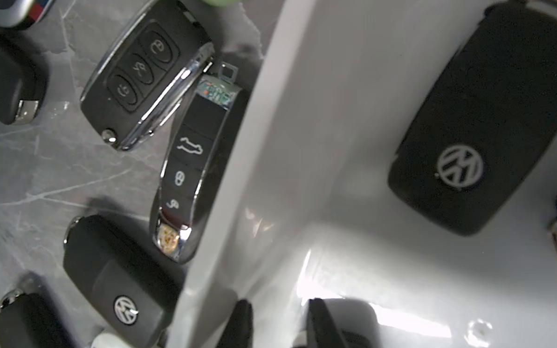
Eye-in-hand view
**Question:** How far is point (461,131) from where the picture was taken?
[A] 14 centimeters [B] 9 centimeters
**Answer:** B

**Question:** Camera distance of point (433,261)?
[A] 4 centimeters [B] 20 centimeters [C] 12 centimeters [D] 7 centimeters
**Answer:** C

**Question:** Give an estimate of the distance between point (491,180) and point (152,322).
[A] 8 centimeters [B] 14 centimeters [C] 26 centimeters
**Answer:** B

**Question:** Is point (152,322) less than 21 centimeters out from the lens?
[A] Yes [B] No
**Answer:** A

**Question:** I want the one farther from the camera, point (65,65) or point (234,70).
[A] point (65,65) [B] point (234,70)
**Answer:** A

**Question:** Range to point (491,180)?
[A] 19 centimeters [B] 9 centimeters
**Answer:** B

